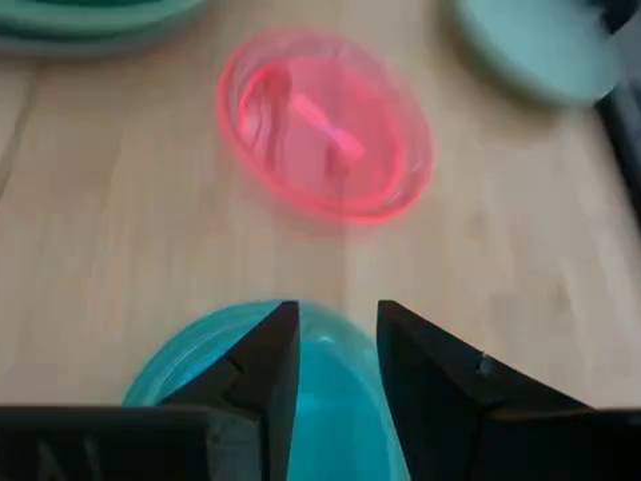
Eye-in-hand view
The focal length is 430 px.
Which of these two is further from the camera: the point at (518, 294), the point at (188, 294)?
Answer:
The point at (518, 294).
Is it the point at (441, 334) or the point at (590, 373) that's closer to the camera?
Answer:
The point at (441, 334).
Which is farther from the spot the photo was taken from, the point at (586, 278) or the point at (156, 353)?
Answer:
The point at (586, 278).
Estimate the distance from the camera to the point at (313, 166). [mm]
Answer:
About 287 mm.
